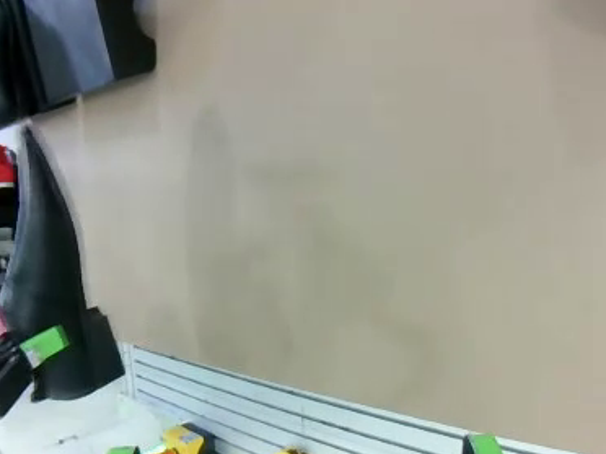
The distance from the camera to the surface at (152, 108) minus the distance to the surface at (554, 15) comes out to 14.0 inches.
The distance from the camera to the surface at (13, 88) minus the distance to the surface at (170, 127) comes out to 4.6 inches.
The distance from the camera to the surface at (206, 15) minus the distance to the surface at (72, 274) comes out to 3.7 inches.
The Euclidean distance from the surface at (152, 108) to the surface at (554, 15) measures 20.1 inches.
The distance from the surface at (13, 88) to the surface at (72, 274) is 17.2 inches.
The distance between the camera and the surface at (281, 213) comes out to 22.9 inches.
